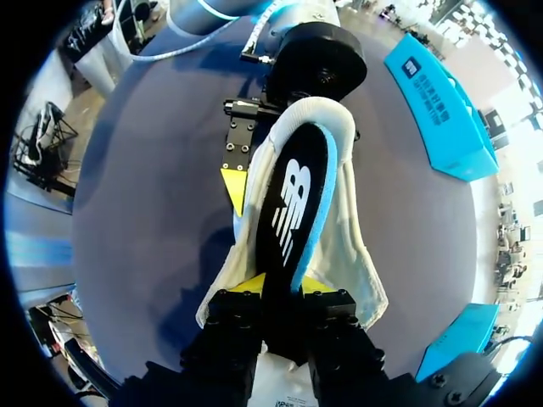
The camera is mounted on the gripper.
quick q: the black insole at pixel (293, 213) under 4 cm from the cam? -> No
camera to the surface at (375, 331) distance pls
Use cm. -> 18.8 cm
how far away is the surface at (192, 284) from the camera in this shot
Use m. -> 0.154 m
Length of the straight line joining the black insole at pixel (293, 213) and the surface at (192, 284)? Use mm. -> 141 mm
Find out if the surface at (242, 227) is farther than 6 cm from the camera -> Yes
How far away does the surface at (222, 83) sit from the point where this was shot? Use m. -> 0.202 m
